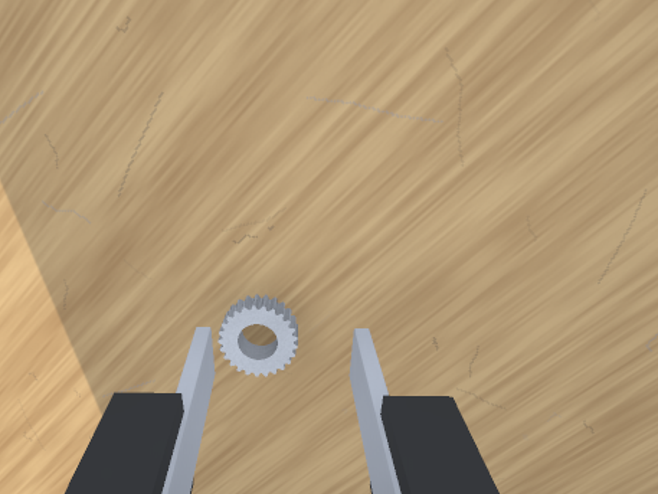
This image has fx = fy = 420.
What's the spatial distance between the spot at (140, 167) and the gear @ (255, 353)? No need to be exact. -> 0.07 m.
What's the range from the camera to the gear @ (255, 353)? No need to be exact. -> 0.14 m.
Tell me the distance from the camera to the spot at (157, 147). No need to be exact. -> 0.12 m.
Compute the depth of the spot at (363, 259) in camera coordinates. No need to be exact. -> 0.14 m.
Let me know the depth of the spot at (140, 167). No need to be exact. -> 0.13 m.
Tell me the distance from the camera to the spot at (415, 193). No need to be exact. -> 0.13 m.
Would you say the spot at (68, 13) is behind the spot at (389, 355), depth-wise, from the camera's view? -> No.
